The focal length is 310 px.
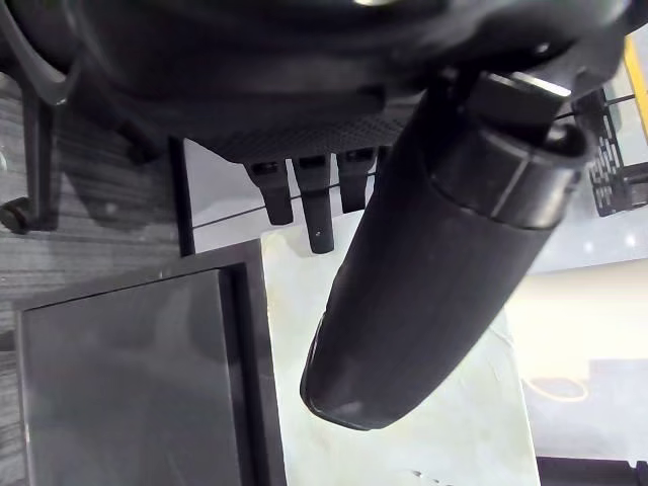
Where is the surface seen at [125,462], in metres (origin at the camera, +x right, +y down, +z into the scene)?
(-0.202, 0.196, 0.288)

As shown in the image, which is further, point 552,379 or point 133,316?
point 552,379

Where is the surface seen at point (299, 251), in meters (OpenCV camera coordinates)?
(-0.028, -0.003, 0.222)

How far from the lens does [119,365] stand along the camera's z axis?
30.0 centimetres

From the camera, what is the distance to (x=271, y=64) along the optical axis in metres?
0.044

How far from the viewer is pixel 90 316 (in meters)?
0.326

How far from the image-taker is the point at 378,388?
0.228 ft

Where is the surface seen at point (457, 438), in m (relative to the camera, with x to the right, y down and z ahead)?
(0.066, 0.102, 0.171)

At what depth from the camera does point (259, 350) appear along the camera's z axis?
9.07 inches

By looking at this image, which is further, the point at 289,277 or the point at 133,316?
the point at 133,316

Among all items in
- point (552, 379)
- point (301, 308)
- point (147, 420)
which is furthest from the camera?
point (552, 379)

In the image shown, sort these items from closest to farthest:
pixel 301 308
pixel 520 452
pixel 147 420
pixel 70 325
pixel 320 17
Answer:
pixel 320 17
pixel 520 452
pixel 301 308
pixel 147 420
pixel 70 325

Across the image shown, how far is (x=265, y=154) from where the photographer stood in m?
0.076

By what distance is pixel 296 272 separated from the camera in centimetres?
22.2

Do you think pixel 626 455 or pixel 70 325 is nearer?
pixel 70 325

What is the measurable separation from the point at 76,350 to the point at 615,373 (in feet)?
2.542

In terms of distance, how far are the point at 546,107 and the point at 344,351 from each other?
0.187ft

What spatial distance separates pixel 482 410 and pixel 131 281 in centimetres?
31.4

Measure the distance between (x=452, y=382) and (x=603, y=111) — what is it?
59.6 cm

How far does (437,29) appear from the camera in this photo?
0.133ft

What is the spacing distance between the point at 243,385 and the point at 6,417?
57.6cm

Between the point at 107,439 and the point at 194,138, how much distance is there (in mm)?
374

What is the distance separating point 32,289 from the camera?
57.2 cm
